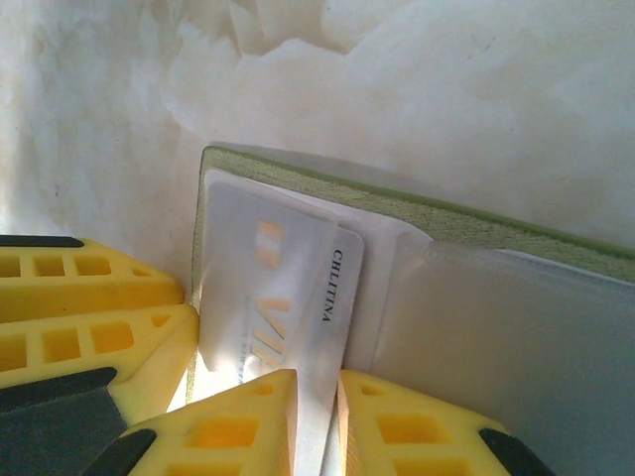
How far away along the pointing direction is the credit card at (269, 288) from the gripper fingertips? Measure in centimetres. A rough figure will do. 2 cm
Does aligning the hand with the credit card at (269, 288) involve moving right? no
